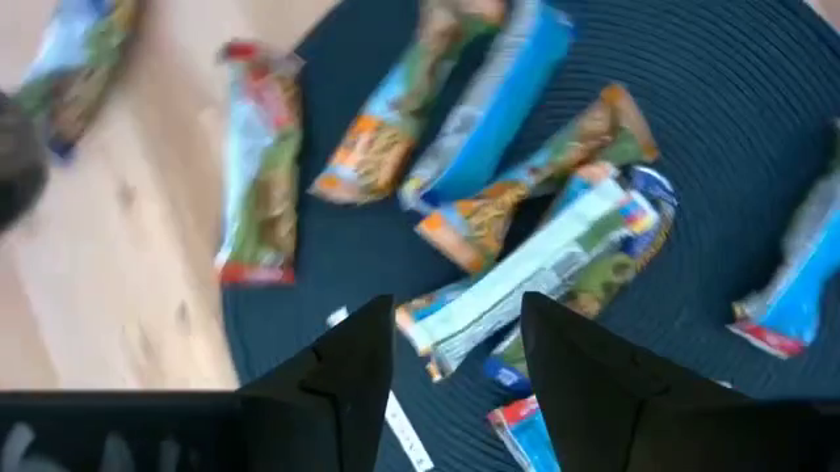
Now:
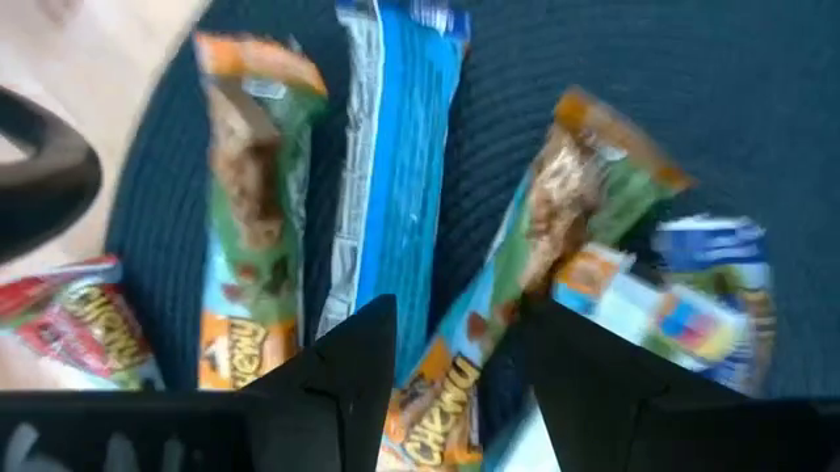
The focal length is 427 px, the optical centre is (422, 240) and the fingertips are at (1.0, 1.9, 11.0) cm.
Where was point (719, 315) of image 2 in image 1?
[648, 210]
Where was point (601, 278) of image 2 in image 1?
[600, 175]
